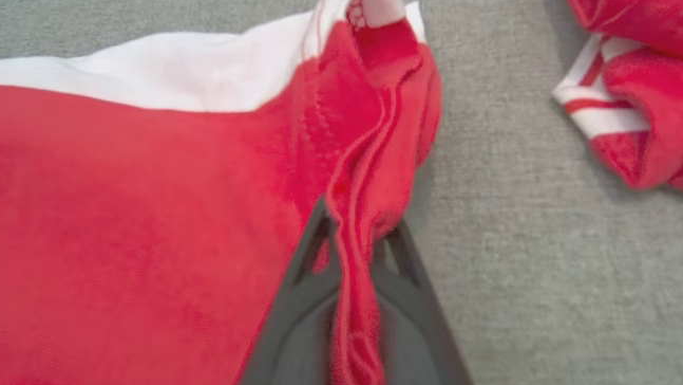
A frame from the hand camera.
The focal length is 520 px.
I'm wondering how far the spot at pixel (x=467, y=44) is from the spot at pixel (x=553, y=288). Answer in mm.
78 millimetres
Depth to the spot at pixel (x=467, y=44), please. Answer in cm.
15.3 centimetres
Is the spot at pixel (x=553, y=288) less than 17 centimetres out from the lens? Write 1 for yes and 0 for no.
1
